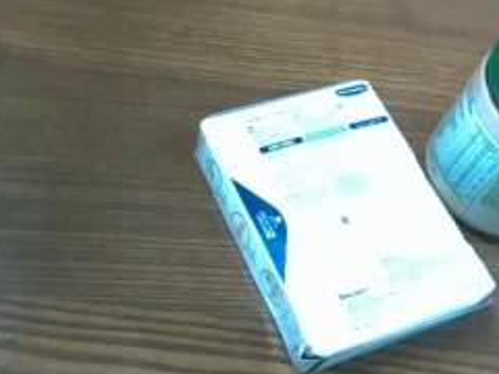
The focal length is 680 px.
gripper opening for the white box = 8.1 cm
